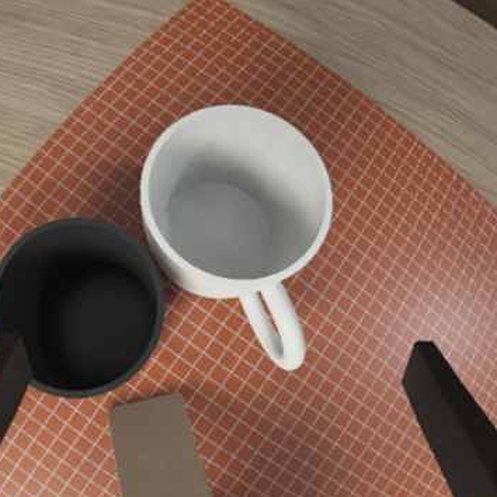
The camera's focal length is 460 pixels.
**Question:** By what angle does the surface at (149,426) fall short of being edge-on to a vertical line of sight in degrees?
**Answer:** Roughly 48°

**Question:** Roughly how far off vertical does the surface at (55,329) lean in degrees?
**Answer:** Roughly 90°

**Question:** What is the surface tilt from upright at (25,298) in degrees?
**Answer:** Roughly 0°

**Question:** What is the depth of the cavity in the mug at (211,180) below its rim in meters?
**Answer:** Roughly 0.08m

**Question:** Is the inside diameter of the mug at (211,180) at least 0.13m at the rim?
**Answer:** No

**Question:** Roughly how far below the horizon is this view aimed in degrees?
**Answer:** Roughly 72°

